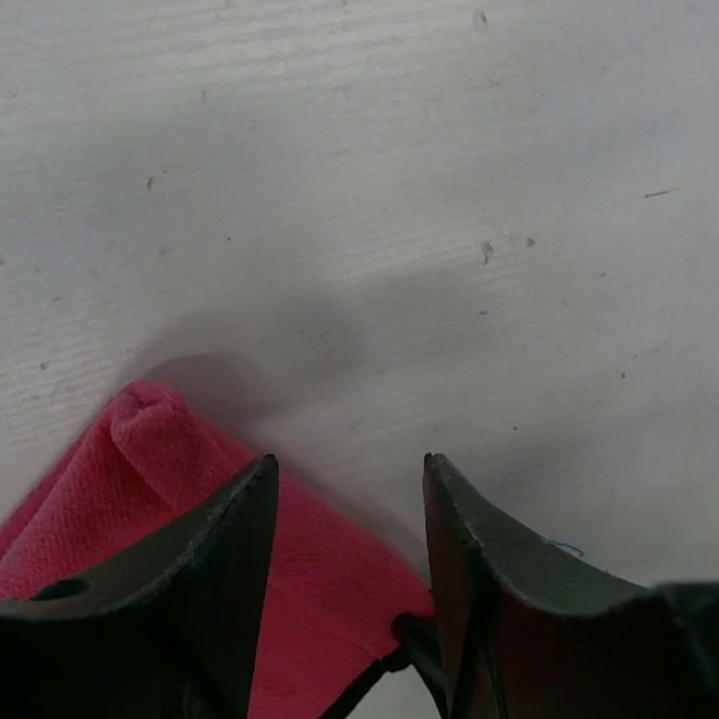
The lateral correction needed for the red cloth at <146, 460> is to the left.
